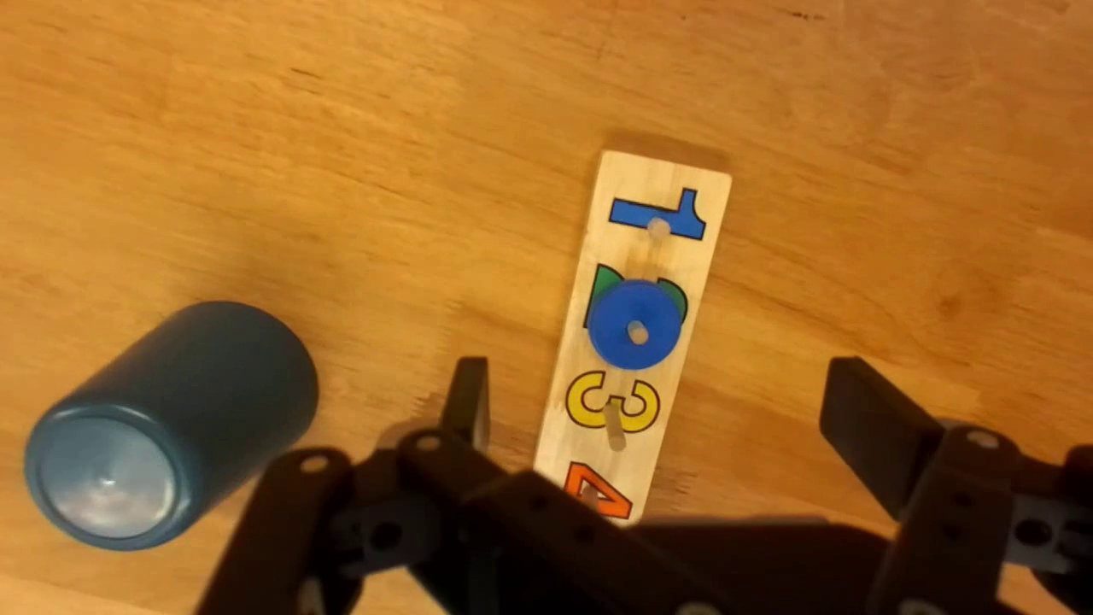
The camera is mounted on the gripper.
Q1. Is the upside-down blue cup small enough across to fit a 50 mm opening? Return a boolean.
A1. False

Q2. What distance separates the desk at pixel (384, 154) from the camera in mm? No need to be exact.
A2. 259 mm

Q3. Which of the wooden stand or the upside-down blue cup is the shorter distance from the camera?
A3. The upside-down blue cup

